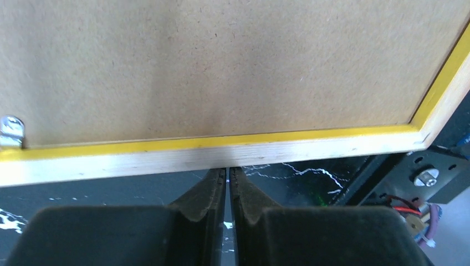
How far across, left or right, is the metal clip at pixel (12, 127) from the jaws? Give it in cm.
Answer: left: 10.0 centimetres
